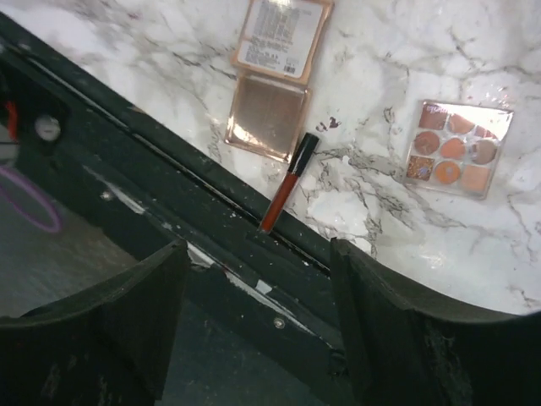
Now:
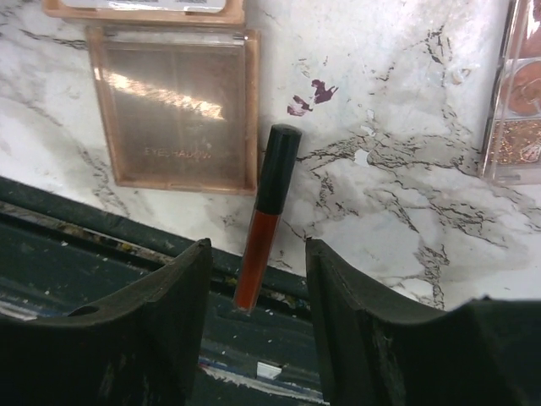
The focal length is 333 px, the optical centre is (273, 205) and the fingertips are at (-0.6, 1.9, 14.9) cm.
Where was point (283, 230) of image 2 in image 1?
[298, 190]
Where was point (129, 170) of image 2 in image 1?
[233, 137]
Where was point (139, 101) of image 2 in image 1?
[250, 107]
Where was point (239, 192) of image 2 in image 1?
[282, 160]
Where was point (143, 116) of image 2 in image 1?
[249, 113]
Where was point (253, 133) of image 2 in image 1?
[297, 133]
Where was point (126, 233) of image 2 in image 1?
[212, 177]
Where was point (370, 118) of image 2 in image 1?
[353, 141]
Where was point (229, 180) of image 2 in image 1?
[279, 153]
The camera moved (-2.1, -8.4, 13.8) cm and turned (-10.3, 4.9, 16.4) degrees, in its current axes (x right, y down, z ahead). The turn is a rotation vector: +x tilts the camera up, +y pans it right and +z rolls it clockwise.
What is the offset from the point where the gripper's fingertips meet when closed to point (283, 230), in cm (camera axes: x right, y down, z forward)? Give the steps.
In image 1: (298, 190)
Lens distortion: small
With the camera's turn undone = (298, 190) rotated by (10.3, -4.9, -16.4) degrees = (256, 127)
Parallax in y = 127 − 230 = -103 px
Pixels from centre = 127 − 205 = -78 px
Depth = (focal length × move down − pixels from centre × move ahead) ÷ parallax = (333 × (-8.4) − (-78) × 13.8) ÷ (-103) = (-2797.2 − (-1076.4)) ÷ (-103) = -1720.8 ÷ (-103) = 16.7 cm
Right of the camera = (x − centre x) × depth ÷ focal length = (283 − 273) × 16.7 ÷ 333 = 0.5 cm
Down from the camera = (y − centre y) × depth ÷ focal length = (230 − 205) × 16.7 ÷ 333 = 1.3 cm
Offset = (right, down, depth) − fingertips = (0.5, 1.3, 16.7) − (-0.6, 1.9, 14.9) = (1.1, -0.6, 1.8) cm
Would closing now pinch that exact spot? no
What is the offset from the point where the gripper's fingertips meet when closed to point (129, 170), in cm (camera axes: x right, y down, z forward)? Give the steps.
In image 1: (233, 137)
Lens distortion: small
With the camera's turn undone = (233, 137) rotated by (10.3, -4.9, -16.4) degrees = (173, 90)
Parallax in y = 90 − 170 = -80 px
Pixels from centre = 90 − 205 = -115 px
Depth = (focal length × move down − pixels from centre × move ahead) ÷ parallax = (333 × (-8.4) − (-115) × 13.8) ÷ (-80) = (-2797.2 − (-1587)) ÷ (-80) = -1210.2 ÷ (-80) = 15.1 cm
Right of the camera = (x − centre x) × depth ÷ focal length = (129 − 273) × 15.1 ÷ 333 = -6.5 cm
Down from the camera = (y − centre y) × depth ÷ focal length = (170 − 205) × 15.1 ÷ 333 = -1.6 cm
Offset = (right, down, depth) − fingertips = (-6.5, -1.6, 15.1) − (-0.6, 1.9, 14.9) = (-5.9, -3.5, 0.2) cm
Would closing now pinch that exact spot? no
